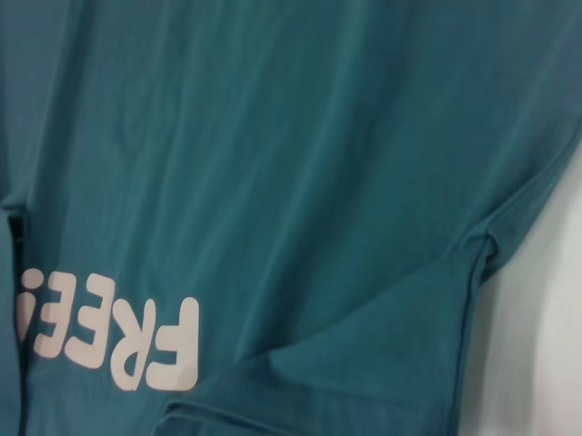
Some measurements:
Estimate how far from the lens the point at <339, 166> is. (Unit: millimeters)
257 mm.

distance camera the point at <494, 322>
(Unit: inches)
8.2 in.

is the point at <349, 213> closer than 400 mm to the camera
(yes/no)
Yes.

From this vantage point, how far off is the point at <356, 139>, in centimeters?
25.5 cm.

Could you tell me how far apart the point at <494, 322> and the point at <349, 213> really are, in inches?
3.0 in.

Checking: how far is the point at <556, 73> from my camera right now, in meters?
0.214 m.

